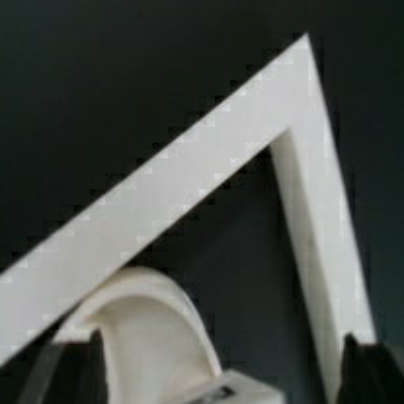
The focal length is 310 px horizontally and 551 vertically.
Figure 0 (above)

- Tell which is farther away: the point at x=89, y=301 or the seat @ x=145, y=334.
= seat @ x=145, y=334
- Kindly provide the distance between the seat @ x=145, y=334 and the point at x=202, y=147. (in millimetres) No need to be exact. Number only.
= 65
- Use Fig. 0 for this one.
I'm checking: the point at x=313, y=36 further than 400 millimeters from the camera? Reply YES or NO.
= NO
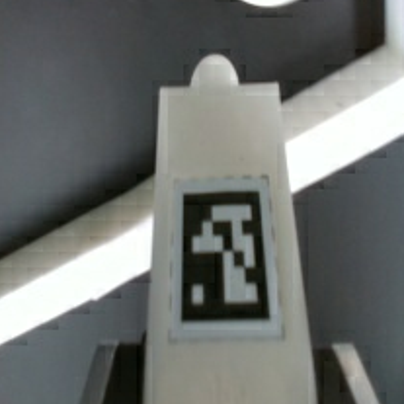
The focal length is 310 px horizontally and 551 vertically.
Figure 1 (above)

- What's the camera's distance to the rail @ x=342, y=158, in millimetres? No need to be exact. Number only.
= 181
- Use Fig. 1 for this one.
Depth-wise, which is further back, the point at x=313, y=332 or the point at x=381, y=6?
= point at x=313, y=332
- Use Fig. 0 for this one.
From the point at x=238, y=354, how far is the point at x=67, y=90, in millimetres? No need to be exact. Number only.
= 130
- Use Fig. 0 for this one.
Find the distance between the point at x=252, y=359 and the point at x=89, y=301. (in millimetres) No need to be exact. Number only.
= 100
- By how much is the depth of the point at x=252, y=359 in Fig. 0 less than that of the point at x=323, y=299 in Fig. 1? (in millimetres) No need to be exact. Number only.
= 66
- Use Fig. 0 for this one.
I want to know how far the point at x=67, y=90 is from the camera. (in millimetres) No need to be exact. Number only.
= 167
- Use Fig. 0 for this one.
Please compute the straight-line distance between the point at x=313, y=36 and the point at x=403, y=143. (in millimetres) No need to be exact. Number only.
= 75
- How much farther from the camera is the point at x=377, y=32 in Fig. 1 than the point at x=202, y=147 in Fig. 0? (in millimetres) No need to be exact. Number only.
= 40
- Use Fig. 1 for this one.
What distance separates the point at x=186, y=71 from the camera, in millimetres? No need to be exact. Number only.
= 192
